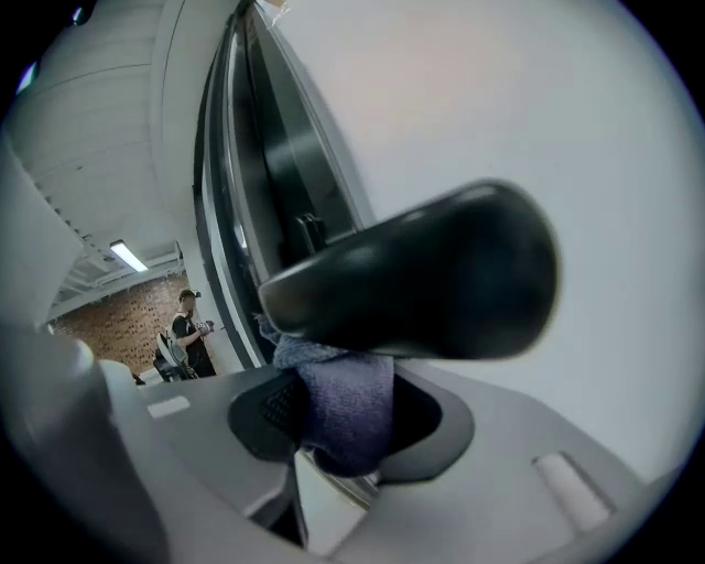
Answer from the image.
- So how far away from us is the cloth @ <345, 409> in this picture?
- 7.3 cm
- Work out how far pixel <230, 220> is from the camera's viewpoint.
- 14.2 cm
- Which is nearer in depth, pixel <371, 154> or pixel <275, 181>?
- pixel <371, 154>
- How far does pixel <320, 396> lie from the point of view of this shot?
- 7.5 cm
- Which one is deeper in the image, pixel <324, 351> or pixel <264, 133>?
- pixel <264, 133>
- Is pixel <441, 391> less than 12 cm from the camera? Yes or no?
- yes
